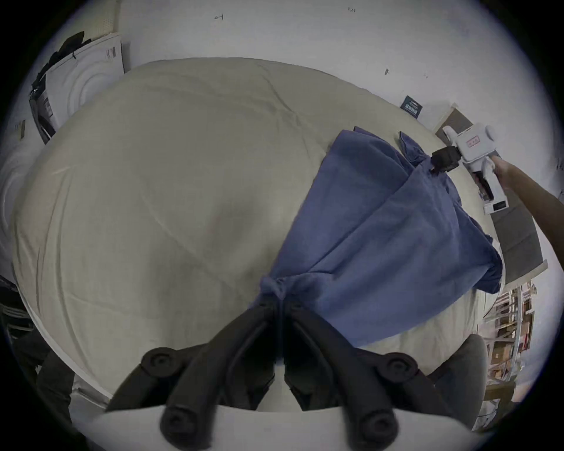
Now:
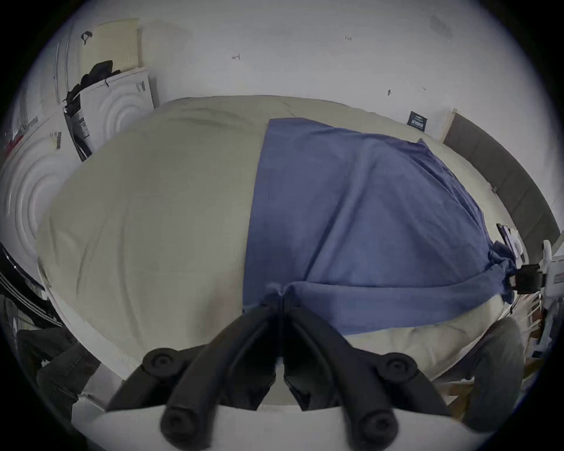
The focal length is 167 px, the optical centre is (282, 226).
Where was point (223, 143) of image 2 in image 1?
[164, 118]
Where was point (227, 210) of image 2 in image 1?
[141, 222]
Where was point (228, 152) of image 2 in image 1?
[165, 130]
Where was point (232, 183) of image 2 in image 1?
[154, 179]
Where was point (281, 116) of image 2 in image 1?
[250, 80]
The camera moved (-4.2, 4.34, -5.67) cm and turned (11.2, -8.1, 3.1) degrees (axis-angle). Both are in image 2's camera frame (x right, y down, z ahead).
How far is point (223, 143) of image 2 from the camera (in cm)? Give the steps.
Match in image 1: (164, 118)
Lens distortion: too large to triangulate
Depth ≈ 27.5 cm
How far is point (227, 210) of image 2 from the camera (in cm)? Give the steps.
Match in image 1: (141, 222)
Lens distortion: too large to triangulate
Depth ≈ 17.9 cm
